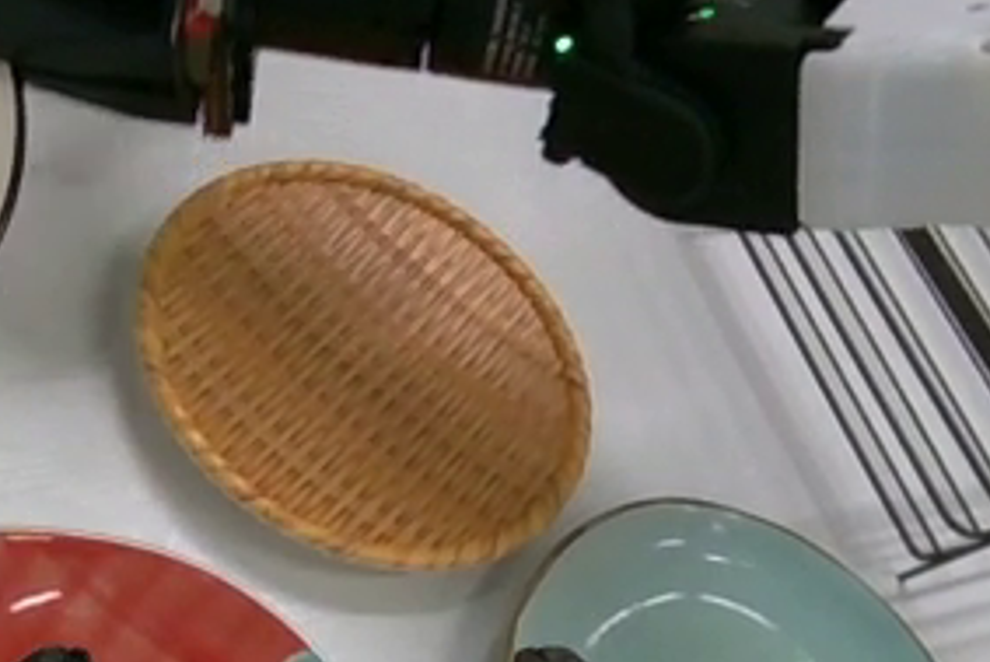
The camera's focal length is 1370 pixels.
Which image direction, left or right, takes a centred tool away from the dish rack at pixel (x=904, y=323)?
Left.
To bring the dish rack at pixel (x=904, y=323) to the middle of the view, should the image content be dragged left or right?
Left.
